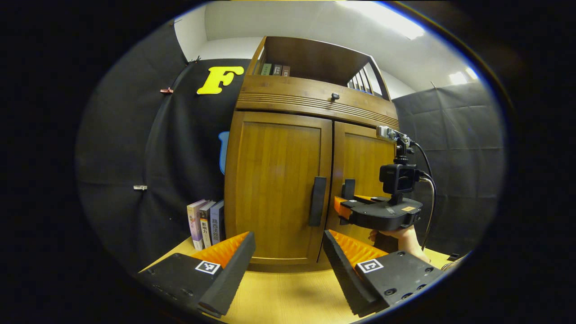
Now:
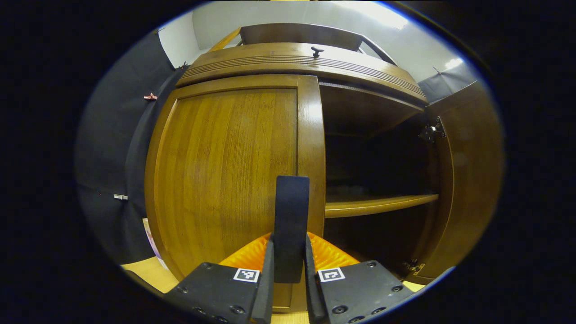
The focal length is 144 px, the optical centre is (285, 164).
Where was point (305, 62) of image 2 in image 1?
[327, 107]
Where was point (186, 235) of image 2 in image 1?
[257, 204]
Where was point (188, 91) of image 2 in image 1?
[251, 117]
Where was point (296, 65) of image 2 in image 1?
[322, 111]
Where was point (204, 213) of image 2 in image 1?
[272, 190]
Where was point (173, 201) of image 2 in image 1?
[251, 186]
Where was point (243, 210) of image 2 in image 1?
[293, 188]
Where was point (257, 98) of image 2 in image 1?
[300, 133]
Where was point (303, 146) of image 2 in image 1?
[321, 161]
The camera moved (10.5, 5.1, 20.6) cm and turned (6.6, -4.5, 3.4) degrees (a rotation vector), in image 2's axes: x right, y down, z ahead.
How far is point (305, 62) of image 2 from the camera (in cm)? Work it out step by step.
In image 1: (327, 107)
Lens distortion: too large to triangulate
Depth by eye ~ 19.0 cm
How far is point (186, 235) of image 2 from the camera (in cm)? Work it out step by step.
In image 1: (257, 204)
Lens distortion: too large to triangulate
Depth by eye ~ 14.8 cm
